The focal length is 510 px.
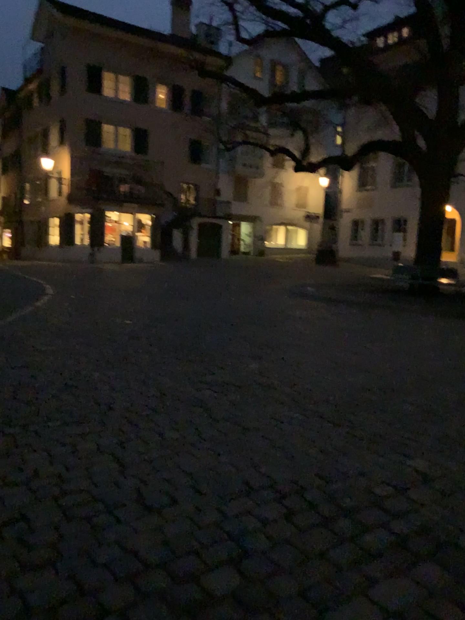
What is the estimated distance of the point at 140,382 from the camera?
4465mm

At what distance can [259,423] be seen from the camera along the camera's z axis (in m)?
3.62

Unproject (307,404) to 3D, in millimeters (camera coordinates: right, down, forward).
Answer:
(614, 818, 4098)

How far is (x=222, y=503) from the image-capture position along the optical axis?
98.1 inches

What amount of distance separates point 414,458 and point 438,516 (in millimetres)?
682

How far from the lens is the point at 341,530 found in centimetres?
232

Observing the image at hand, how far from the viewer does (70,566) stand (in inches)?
77.9

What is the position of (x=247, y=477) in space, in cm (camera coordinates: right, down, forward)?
(9, 96, 279)

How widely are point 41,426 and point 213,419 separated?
117 cm

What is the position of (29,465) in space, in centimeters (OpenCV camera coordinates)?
(-112, 89, 280)

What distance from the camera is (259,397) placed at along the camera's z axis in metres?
4.23

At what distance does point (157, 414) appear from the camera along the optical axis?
3717mm

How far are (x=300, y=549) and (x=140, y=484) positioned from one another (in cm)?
91

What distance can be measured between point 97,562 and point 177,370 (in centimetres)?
293

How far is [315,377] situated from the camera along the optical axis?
4910 millimetres

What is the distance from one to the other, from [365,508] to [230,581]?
2.93 feet

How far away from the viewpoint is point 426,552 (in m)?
2.19
